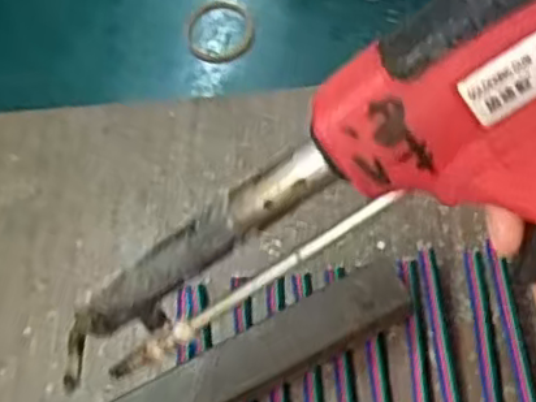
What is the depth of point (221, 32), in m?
0.373
